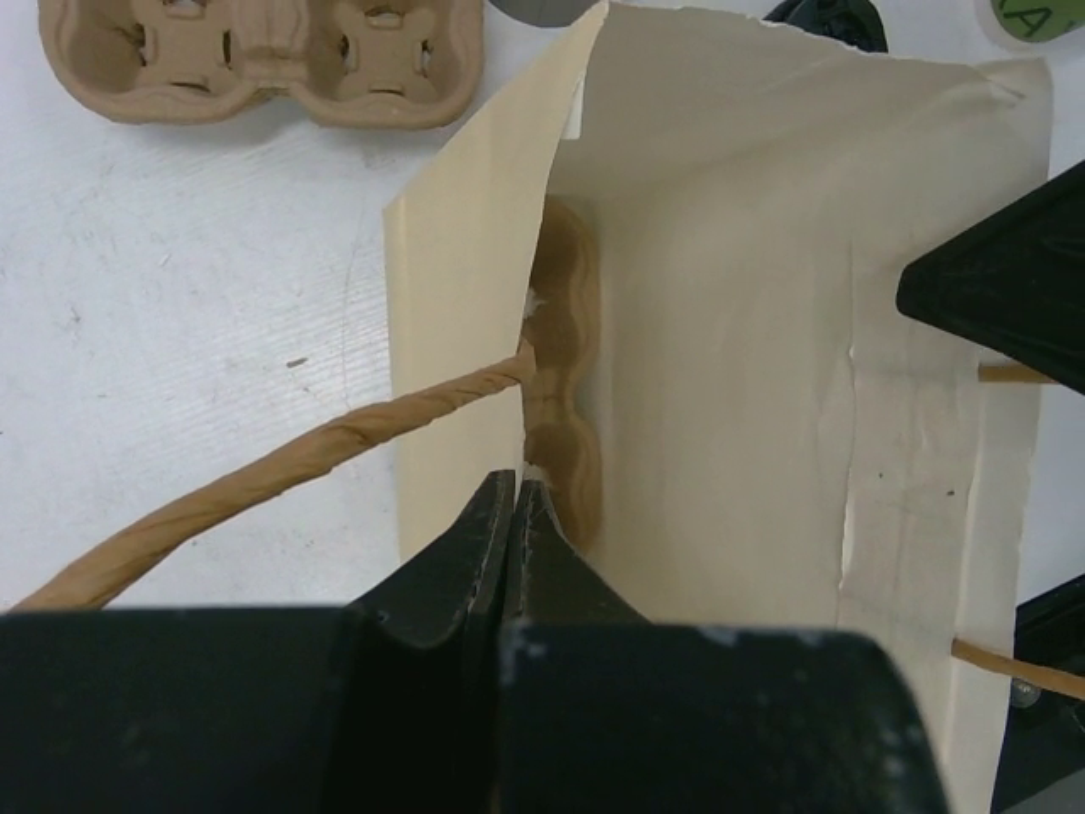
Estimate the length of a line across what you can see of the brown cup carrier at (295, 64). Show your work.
Actual span ~ 20.9 cm
Edge pixels: (51, 64), (482, 64)
Span in pixels = 482 - 51 = 431 px
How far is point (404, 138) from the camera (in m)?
0.395
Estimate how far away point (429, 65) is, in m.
0.378
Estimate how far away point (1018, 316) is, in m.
0.141
